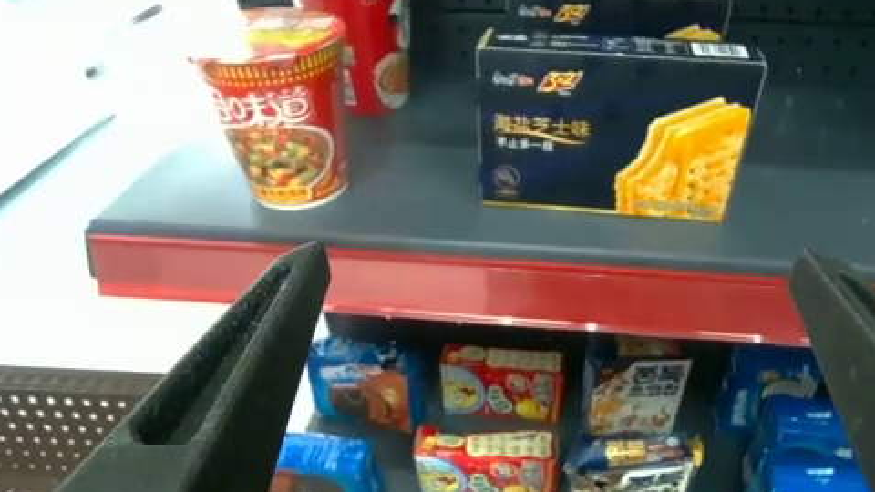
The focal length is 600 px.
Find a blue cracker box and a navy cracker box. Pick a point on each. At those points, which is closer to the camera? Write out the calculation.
Blue cracker box: pixel (327, 476), depth ≈ 59.3 cm
Navy cracker box: pixel (615, 112), depth ≈ 33.3 cm
Depths: 33.3 < 59.3
Answer: navy cracker box
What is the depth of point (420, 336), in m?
0.74
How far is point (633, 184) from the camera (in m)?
0.36
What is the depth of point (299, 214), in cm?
37.6
